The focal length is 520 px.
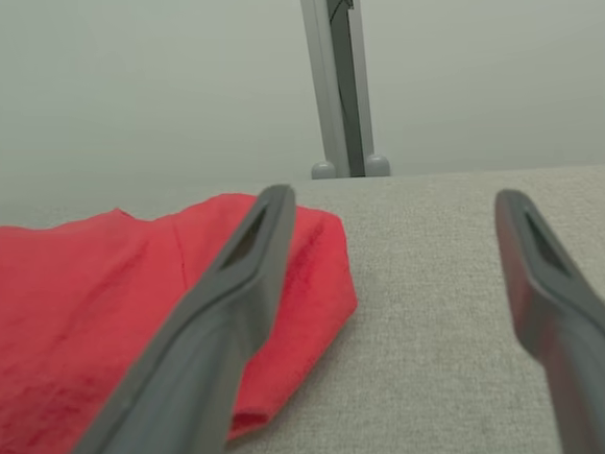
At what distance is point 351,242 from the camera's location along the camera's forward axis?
350 mm

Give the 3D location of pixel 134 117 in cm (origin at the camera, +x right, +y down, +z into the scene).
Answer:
(-24.7, -16.6, 80.7)

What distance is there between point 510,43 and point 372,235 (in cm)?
46.4

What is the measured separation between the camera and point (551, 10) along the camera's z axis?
0.622 metres

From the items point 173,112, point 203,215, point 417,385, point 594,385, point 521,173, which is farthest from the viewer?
point 173,112

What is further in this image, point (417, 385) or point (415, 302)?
point (415, 302)

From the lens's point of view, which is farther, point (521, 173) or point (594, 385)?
point (521, 173)

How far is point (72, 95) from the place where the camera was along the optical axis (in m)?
0.807

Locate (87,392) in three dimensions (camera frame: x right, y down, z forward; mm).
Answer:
(-71, 55, 194)

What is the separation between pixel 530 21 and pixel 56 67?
0.677 m

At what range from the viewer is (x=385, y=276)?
31.1cm

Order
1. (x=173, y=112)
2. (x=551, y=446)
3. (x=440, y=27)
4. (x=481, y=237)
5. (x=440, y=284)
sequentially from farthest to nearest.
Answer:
(x=173, y=112), (x=440, y=27), (x=481, y=237), (x=440, y=284), (x=551, y=446)

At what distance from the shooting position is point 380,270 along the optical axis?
31.5 cm

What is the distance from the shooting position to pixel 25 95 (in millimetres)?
818

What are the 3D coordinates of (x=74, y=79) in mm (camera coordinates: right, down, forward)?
(-326, -216, 793)

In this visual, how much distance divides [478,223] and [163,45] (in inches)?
22.48

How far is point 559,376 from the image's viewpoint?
7.0 centimetres

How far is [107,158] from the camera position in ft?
2.786

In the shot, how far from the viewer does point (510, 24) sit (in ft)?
2.108

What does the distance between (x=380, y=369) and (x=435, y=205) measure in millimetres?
171

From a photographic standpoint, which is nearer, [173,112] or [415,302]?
[415,302]

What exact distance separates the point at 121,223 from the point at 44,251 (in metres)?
0.036

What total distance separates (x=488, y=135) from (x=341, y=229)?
536 millimetres
